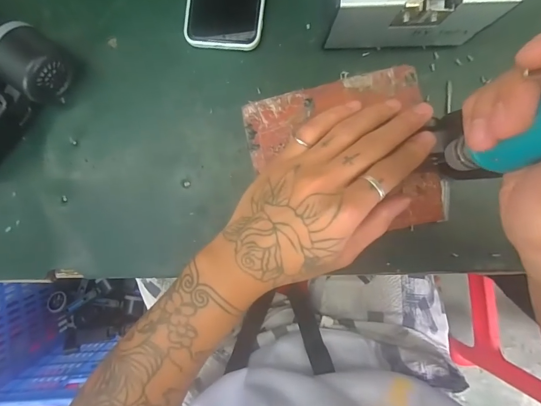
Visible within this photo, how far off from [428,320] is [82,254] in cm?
46.7

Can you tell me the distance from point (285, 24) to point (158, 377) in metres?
0.334

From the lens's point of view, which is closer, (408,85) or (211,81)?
(408,85)

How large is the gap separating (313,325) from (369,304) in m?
0.098

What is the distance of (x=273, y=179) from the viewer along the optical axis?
0.261 metres

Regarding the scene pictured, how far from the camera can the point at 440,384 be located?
1.482 ft

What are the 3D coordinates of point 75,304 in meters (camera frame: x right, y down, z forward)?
(-0.545, 0.282, 0.906)

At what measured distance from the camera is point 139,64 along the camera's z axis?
0.335 meters

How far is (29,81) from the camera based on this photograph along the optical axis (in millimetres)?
284

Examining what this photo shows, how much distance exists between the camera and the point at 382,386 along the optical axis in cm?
36.6

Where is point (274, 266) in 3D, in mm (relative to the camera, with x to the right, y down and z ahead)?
(2, 46, 253)

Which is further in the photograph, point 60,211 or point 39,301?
point 39,301

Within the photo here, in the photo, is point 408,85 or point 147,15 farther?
point 147,15

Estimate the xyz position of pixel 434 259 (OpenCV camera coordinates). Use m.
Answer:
(0.149, 0.052, 0.338)

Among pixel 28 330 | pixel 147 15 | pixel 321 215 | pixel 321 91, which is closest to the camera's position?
pixel 321 215

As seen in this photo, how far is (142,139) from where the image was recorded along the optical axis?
1.100ft

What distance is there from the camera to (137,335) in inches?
10.66

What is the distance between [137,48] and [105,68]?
0.039 meters

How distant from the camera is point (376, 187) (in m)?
0.243

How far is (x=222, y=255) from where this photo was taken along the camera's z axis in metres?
0.265

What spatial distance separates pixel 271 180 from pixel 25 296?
931mm

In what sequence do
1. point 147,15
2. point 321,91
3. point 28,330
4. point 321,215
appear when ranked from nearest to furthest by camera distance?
point 321,215 → point 321,91 → point 147,15 → point 28,330

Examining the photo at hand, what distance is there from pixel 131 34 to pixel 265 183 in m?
0.220
